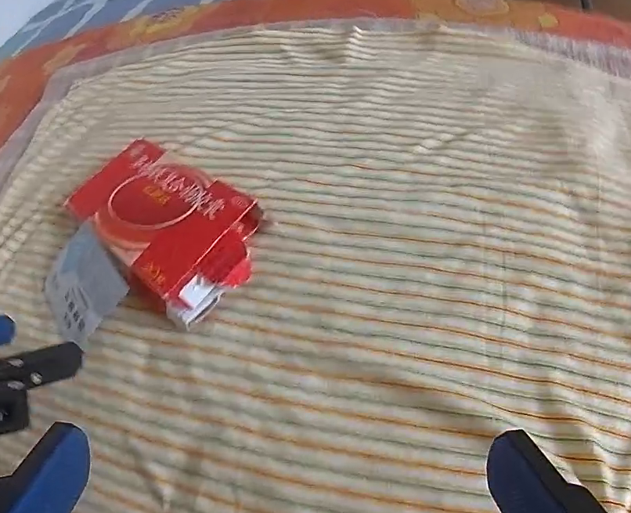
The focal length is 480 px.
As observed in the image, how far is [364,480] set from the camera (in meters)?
0.196

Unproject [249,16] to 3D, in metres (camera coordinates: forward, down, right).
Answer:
(0.509, -0.281, -0.073)

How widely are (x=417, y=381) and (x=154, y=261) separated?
0.519 feet

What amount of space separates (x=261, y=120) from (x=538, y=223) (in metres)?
0.210

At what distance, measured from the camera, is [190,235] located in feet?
0.883

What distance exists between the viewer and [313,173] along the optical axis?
0.311 m

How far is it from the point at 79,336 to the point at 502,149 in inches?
11.57

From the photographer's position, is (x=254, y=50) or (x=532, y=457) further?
(x=254, y=50)

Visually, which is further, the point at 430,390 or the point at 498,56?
the point at 498,56

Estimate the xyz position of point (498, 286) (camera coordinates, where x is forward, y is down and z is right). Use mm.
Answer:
(245, 15, 98)

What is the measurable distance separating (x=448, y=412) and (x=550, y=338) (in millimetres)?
68

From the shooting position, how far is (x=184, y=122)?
1.215ft

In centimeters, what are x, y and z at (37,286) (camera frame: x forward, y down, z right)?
(29.9, 1.9, -19.5)

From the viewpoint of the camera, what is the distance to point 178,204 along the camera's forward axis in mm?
286

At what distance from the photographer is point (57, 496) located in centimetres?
8.2

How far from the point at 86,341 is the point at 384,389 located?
0.567ft

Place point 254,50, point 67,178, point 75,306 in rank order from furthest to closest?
point 254,50
point 67,178
point 75,306

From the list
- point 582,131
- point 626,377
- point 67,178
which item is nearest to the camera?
point 626,377

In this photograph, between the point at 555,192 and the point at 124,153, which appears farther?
the point at 124,153

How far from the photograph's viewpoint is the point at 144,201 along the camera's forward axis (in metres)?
0.295

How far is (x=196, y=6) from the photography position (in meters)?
0.569

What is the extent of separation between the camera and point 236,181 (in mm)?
317

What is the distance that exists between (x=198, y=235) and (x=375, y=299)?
0.105m
